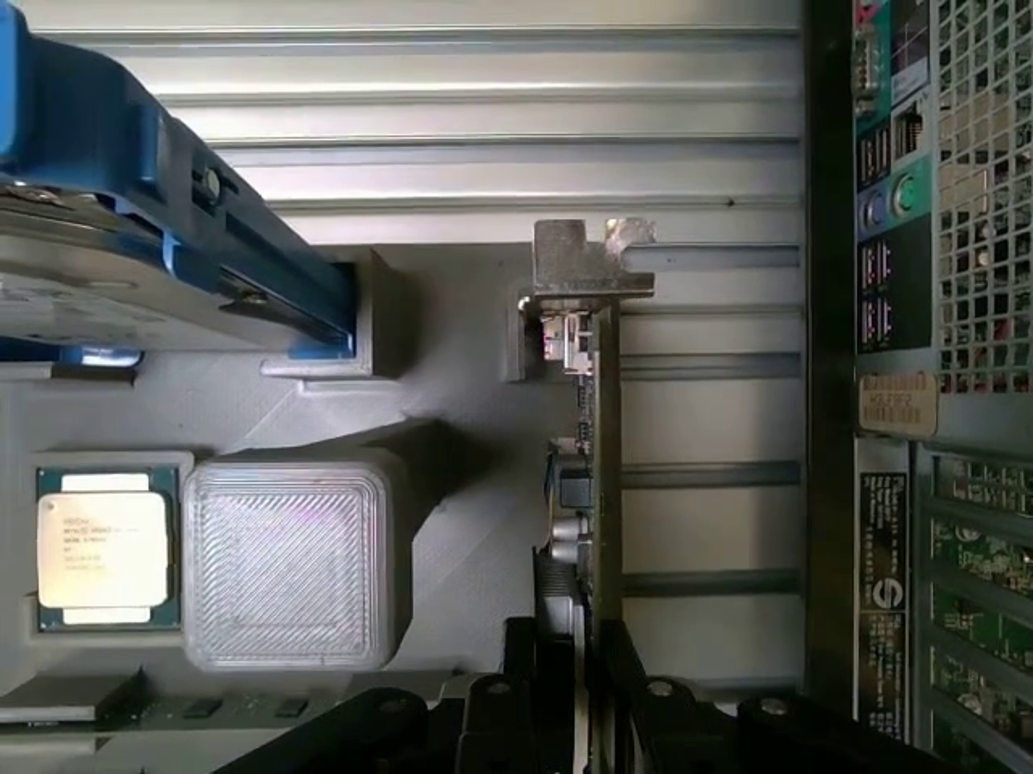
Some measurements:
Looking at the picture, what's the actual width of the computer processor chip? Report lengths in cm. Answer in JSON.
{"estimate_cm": 4}
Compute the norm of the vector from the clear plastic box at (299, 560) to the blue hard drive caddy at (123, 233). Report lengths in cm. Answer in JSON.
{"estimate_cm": 5}
